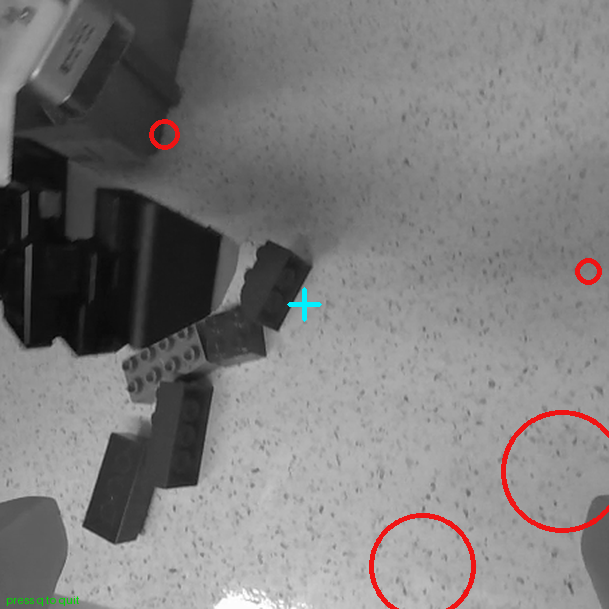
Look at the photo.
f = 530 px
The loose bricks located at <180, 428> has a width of 3.5 centimetres.
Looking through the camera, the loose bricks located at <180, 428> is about 31.8 centimetres away.
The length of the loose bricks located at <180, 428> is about 6.3 centimetres.
